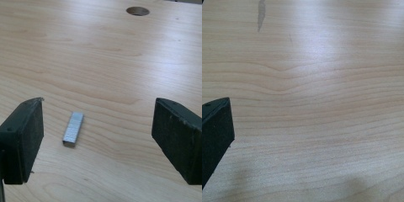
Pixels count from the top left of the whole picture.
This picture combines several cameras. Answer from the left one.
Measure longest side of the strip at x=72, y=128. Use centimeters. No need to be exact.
~4 cm.
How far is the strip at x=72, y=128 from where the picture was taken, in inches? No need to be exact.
~7 in.
